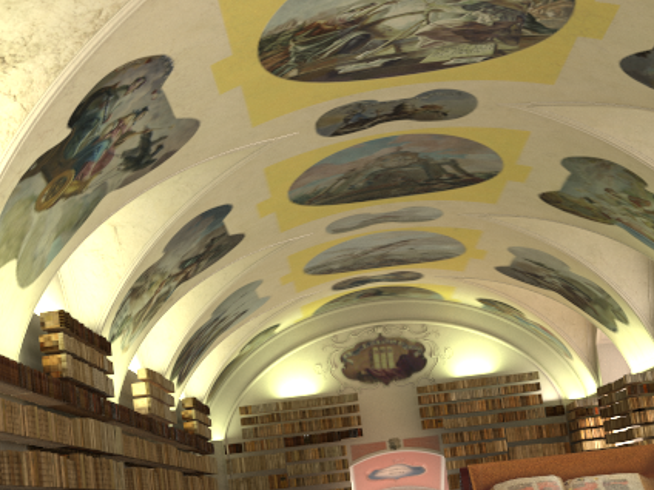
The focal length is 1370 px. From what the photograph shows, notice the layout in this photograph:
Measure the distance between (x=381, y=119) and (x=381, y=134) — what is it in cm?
91

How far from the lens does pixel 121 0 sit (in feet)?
44.1

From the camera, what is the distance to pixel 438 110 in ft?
68.9

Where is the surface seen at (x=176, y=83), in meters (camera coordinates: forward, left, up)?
(16.27, 1.79, 1.92)

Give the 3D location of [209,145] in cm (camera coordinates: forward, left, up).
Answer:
(1927, 167, 140)

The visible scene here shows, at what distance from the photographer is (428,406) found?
1556 inches

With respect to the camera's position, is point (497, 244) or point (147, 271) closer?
point (147, 271)

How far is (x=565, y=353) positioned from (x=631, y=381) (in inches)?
375

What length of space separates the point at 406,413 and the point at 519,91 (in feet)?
68.0

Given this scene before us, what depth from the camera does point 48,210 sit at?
16.5 metres

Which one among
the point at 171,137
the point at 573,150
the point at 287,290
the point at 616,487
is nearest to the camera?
the point at 616,487

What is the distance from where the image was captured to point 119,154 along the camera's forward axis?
17.2 m

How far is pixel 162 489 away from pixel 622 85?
1203 centimetres

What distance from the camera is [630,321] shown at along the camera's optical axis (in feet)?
102

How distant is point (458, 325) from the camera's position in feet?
131

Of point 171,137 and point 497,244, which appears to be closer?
point 171,137

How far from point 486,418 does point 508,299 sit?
12.2ft

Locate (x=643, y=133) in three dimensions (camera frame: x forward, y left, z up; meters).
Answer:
(21.29, -4.74, 1.67)

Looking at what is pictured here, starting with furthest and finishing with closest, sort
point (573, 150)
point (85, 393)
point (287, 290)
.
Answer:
point (287, 290), point (573, 150), point (85, 393)

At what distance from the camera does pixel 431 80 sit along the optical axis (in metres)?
19.5

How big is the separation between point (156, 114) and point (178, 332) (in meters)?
13.5

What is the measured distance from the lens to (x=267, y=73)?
57.4ft
